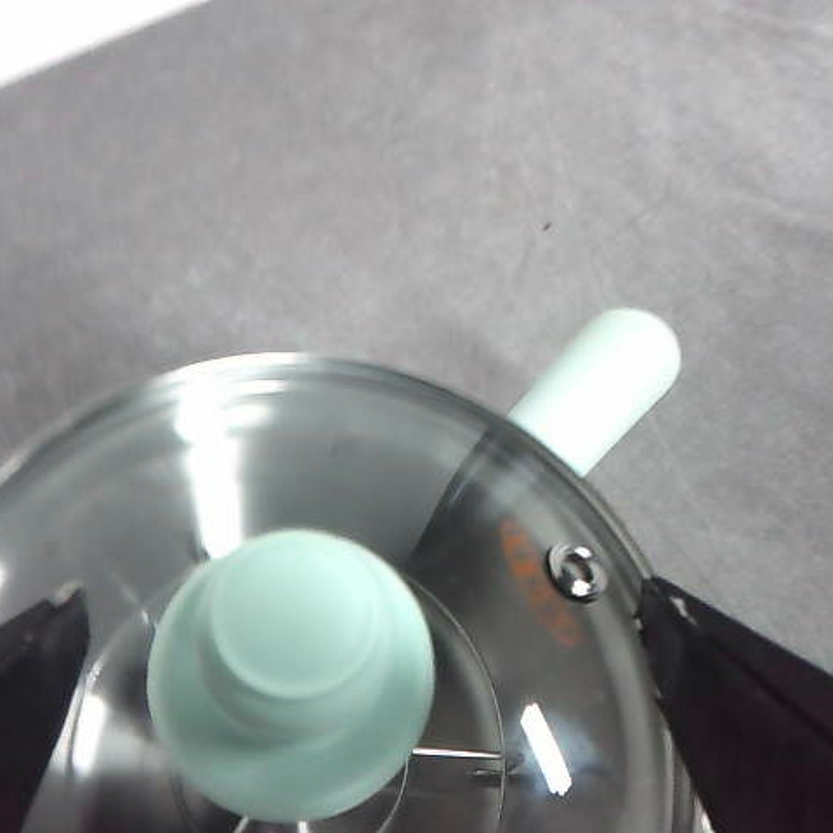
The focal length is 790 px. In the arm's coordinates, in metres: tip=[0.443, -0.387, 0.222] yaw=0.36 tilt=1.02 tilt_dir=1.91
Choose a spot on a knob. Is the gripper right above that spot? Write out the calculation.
Knob: pixel (292, 670)
Spot straight below the gripper: (371, 606)
Offset right in the image ≈ -0.011 m
Offset up in the image ≈ -0.011 m
Image right, in the arm's axes = (cos(yaw), sin(yaw)) = (cos(0.36), sin(0.36)) = (0.936, 0.352)
Image up, in the arm's axes = (-sin(yaw), cos(yaw)) = (-0.352, 0.936)
Move = offset right × image right + offset up × image up = -0.011 × (0.936, 0.352) + (-0.011) × (-0.352, 0.936) = (-0.006, -0.014) m
Goal = tip + move = (0.443, -0.387) + (-0.006, -0.014) = (0.437, -0.401) m
Length of the move = √((-0.006)² + (-0.014)²) = 0.015 m
Lined up (within 0.02 m)? 0.015 < 0.02, so yes
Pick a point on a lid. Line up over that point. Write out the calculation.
Lid: pixel (526, 523)
Spot straight below the gripper: (371, 606)
Offset right in the image ≈ 0.037 m
Offset up in the image ≈ 0.039 m
Image right, in the arm's axes = (cos(yaw), sin(yaw)) = (cos(0.36), sin(0.36)) = (0.936, 0.352)
Image up, in the arm's axes = (-sin(yaw), cos(yaw)) = (-0.352, 0.936)
Move = offset right × image right + offset up × image up = 0.037 × (0.936, 0.352) + 0.039 × (-0.352, 0.936) = (0.021, 0.050) m
Goal = tip + move = (0.443, -0.387) + (0.021, 0.050) = (0.464, -0.337) m
Length of the move = √(0.021² + 0.050²) = 0.054 m
Lined up already (within 0.02 m)? 0.054 ≥ 0.02, so no
